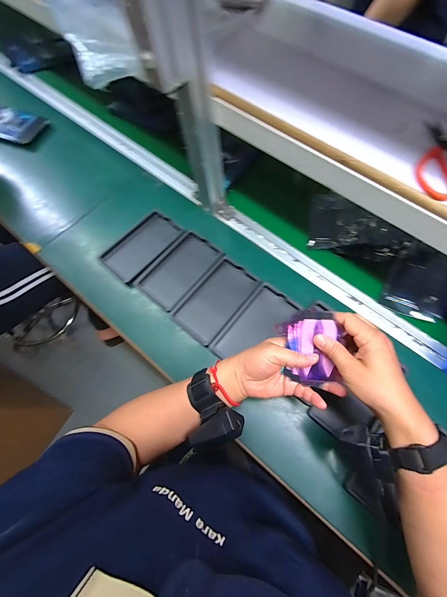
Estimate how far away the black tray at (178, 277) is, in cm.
51.0
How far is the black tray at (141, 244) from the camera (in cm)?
53.4
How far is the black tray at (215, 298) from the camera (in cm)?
48.9
